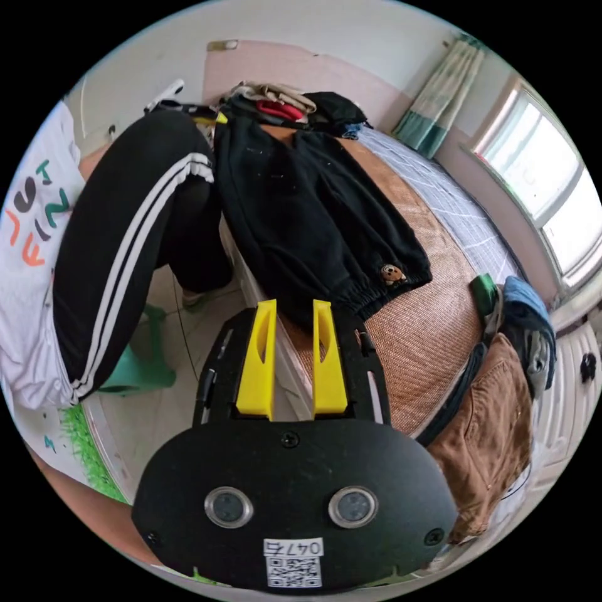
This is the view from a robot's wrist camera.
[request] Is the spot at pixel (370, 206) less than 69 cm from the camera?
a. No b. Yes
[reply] b
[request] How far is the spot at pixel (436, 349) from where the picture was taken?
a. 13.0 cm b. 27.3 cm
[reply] b
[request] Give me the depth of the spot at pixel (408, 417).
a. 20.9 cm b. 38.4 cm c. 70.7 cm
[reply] a
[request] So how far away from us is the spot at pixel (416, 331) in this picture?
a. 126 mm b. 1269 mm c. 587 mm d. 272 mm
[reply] d
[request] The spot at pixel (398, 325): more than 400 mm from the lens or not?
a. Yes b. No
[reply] b
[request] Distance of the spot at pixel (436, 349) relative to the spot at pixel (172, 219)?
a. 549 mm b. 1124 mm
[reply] a
